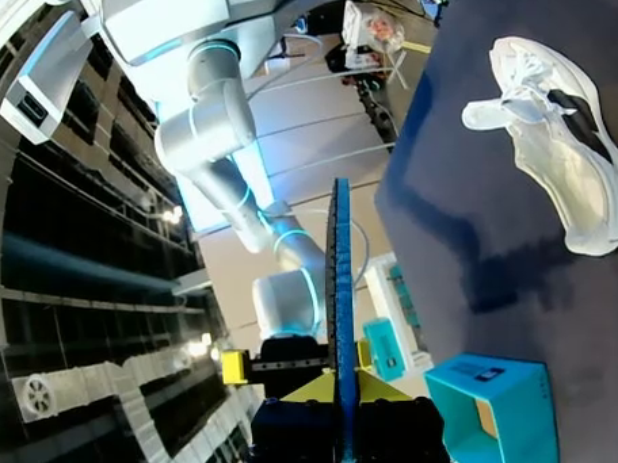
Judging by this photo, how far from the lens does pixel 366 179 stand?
2.419m

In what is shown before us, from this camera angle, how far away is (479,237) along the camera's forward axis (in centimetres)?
51.0

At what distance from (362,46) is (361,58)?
4.96 inches

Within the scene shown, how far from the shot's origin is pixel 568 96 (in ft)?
0.590

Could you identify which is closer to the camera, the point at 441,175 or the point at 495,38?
the point at 495,38

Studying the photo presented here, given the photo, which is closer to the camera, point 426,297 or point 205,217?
point 426,297

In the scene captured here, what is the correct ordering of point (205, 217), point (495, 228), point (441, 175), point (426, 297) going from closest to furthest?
point (495, 228), point (441, 175), point (426, 297), point (205, 217)

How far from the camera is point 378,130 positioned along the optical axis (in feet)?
8.577

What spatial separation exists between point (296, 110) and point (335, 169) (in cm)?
79.6

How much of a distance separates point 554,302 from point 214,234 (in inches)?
89.55

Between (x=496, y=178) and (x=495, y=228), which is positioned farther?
(x=495, y=228)

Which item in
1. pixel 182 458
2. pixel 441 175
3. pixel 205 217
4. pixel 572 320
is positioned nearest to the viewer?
pixel 572 320

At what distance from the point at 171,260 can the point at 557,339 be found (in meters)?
6.579

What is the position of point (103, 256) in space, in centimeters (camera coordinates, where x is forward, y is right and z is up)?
(388.1, -345.8, -29.9)

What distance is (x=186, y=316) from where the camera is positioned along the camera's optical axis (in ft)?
18.901

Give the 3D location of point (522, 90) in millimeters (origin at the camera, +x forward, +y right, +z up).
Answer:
(208, 209, 156)

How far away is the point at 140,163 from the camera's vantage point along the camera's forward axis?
17.384 ft

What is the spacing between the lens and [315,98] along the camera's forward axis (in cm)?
270.5

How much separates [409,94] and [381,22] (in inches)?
25.09

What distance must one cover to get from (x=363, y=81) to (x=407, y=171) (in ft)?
6.874

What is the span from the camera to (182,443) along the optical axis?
376.5 centimetres

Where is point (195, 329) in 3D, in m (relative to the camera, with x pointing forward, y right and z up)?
(5.878, -2.625, -2.130)

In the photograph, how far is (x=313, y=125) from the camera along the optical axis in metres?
2.628
